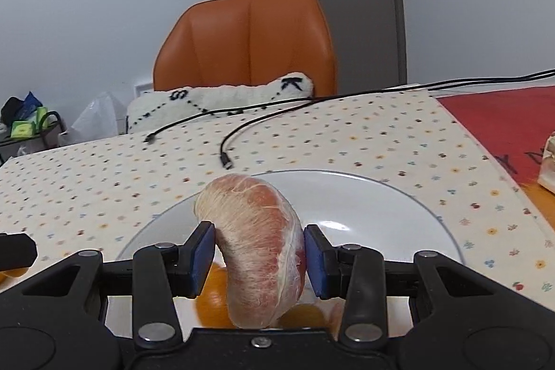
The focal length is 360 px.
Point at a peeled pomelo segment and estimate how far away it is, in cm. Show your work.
Pixel: (258, 245)
Edge pixels: (223, 259), (303, 233)
Size in the image = √((303 − 223)² + (259 − 233)²) = 84 px
True size ≈ 3.1 cm
Distance from the camera = focal length × true size ÷ size in the image = 360 × 3.1 ÷ 84 = 13.3 cm
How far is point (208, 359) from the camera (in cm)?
5.0
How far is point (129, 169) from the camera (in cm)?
41.2
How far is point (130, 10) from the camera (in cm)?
155.8
